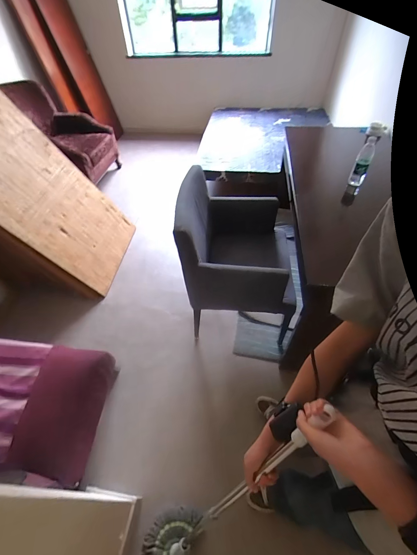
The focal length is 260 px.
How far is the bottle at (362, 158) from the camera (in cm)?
122.0
